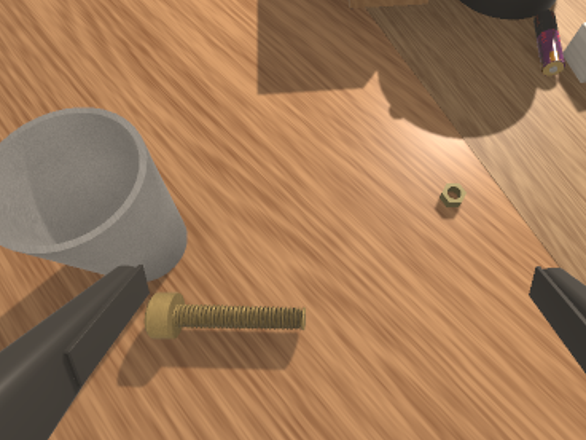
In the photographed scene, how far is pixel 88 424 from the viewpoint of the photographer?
0.202 m

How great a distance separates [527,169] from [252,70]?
0.652 feet

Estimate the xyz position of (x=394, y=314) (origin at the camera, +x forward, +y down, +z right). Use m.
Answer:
(0.208, 0.051, 0.055)

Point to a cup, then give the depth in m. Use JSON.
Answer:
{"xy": [78, 193], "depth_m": 0.212}

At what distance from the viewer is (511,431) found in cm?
18.0

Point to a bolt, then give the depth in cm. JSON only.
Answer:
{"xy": [177, 314], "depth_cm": 20.3}

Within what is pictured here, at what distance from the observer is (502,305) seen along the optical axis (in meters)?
0.204

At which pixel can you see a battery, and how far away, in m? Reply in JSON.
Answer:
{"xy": [548, 43], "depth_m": 0.257}

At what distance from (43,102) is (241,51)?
14.0cm

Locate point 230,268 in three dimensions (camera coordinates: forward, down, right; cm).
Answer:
(22.7, 2.7, -3.5)

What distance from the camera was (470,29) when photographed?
0.935ft

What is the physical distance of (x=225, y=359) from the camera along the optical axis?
20.8 cm

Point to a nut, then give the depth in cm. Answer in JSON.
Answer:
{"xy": [456, 190], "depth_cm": 23.0}

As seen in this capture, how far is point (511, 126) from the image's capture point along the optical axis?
248 millimetres

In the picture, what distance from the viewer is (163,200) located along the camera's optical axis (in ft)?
0.615

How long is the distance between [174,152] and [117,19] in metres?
0.137

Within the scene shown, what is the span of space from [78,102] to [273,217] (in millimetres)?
164

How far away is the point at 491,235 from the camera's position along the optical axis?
0.722 feet
